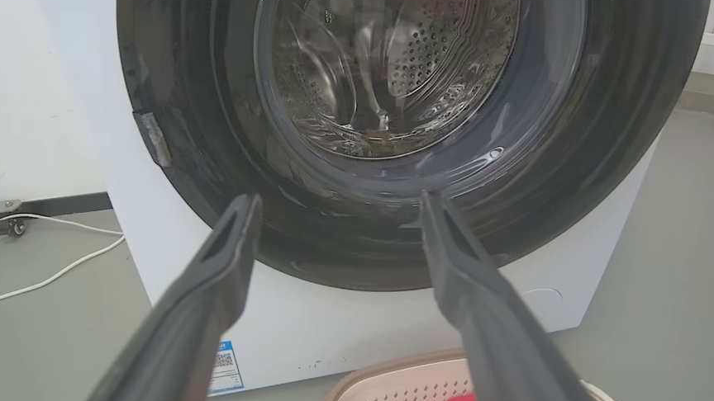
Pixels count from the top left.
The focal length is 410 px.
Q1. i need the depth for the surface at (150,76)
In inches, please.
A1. 12.0 inches.

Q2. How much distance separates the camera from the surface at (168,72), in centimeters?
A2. 30.5 centimeters.

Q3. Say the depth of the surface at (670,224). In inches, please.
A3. 36.1 inches.

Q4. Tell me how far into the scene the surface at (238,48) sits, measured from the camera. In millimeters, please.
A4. 324 millimeters.

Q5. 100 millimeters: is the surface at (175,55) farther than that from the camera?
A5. Yes.

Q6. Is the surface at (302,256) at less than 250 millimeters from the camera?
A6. No.

